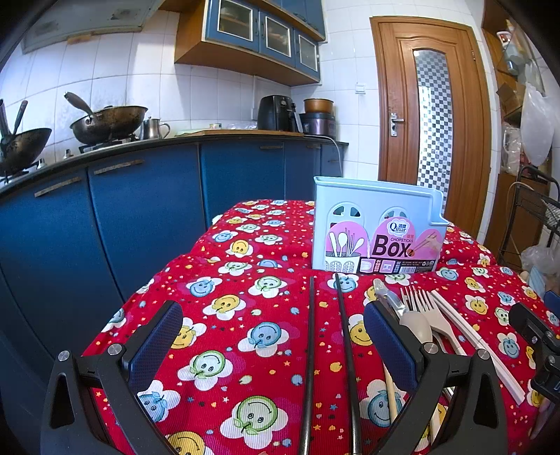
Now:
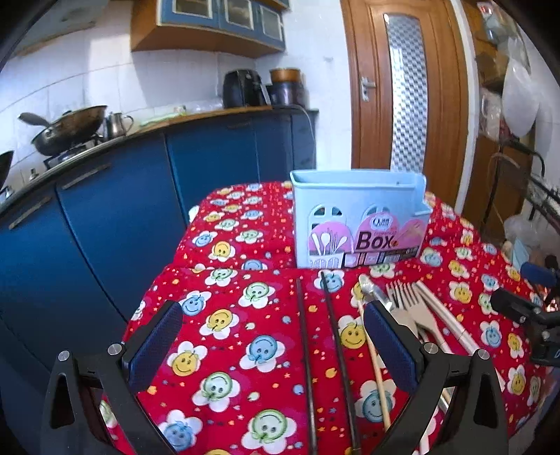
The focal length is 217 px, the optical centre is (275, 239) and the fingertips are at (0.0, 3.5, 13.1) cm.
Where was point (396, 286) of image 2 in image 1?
[411, 291]
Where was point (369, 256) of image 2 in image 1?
[385, 264]
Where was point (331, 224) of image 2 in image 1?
[349, 224]
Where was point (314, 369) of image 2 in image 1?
[318, 361]
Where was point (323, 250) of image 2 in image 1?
[339, 251]
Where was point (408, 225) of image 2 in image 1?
[425, 235]
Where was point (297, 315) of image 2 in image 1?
[307, 308]
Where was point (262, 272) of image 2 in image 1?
[277, 268]
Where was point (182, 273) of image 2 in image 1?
[196, 261]
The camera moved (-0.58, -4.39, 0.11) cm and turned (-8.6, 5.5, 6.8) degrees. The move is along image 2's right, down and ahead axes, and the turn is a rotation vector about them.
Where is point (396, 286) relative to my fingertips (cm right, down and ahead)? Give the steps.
In image 1: (411, 291)
Lens distortion: large, but it has little effect on this depth
Without the rotation = (411, 291) rotated by (8.6, -5.5, -6.8) degrees = (384, 242)
Parallax in y = 242 − 286 = -44 px
Pixels from centre = 242 − 239 = 3 px
Depth = (focal length × move down − pixels from centre × move ahead) / parallax = (217 × (-4.39) − 3 × 0.11) / (-44) = (-952.63 − 0.33) / (-44) = -952.96 / (-44) = 21.7 cm
Right of the camera ≈ 13.9 cm
Down from the camera ≈ 5.3 cm
Offset = (right, down, depth) − fingertips = (13.9, 5.3, 21.7) − (0.0, 3.5, 13.1) = (13.9, 1.8, 8.6) cm
Is that point where the fingertips would close? no
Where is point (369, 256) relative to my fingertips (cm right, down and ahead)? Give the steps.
In image 1: (385, 264)
Lens distortion: large, but it has little effect on this depth
Without the rotation = (385, 264) rotated by (8.6, -5.5, -6.8) degrees = (360, 220)
Parallax in y = 220 − 256 = -36 px
Pixels from centre = 220 − 239 = -19 px
Depth = (focal length × move down − pixels from centre × move ahead) / parallax = (217 × (-4.39) − (-19) × 0.11) / (-36) = (-952.63 − (-2.09)) / (-36) = -950.54 / (-36) = 26.4 cm
Right of the camera ≈ 12.4 cm
Down from the camera ≈ 2.2 cm
Offset = (right, down, depth) − fingertips = (12.4, 2.2, 26.4) − (0.0, 3.5, 13.1) = (12.4, -1.3, 13.3) cm
Is that point where the fingertips would close? no
